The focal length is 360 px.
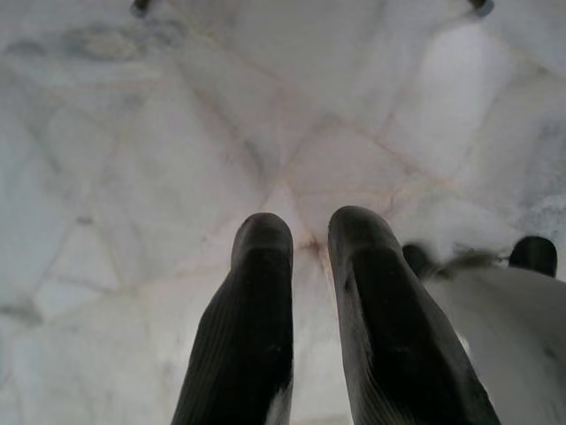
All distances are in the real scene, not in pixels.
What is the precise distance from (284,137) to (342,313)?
23.49 inches

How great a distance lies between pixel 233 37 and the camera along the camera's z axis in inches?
26.41

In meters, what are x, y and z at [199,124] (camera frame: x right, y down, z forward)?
(-0.157, -0.162, 0.682)

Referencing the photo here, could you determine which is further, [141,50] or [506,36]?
[141,50]

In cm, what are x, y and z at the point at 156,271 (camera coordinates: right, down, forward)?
(-24.6, 11.5, 70.5)

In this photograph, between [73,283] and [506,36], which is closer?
[506,36]

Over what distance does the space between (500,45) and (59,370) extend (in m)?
1.028

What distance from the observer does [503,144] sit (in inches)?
23.65

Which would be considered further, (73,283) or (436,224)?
(73,283)

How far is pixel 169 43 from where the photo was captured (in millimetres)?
693

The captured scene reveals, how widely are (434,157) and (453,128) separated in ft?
0.181

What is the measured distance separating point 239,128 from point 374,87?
250mm

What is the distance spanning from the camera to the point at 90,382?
73.7 centimetres

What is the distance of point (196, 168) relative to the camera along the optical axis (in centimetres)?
68.5

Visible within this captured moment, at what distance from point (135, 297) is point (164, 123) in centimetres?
33.9

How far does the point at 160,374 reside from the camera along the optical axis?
2.323 ft

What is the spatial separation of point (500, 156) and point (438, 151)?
0.322ft

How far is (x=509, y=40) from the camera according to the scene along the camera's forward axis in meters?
0.599

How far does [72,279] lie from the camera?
0.739 meters

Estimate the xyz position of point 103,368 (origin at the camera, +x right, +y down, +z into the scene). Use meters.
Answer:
(-0.360, 0.314, 0.730)

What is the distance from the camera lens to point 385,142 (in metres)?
0.630
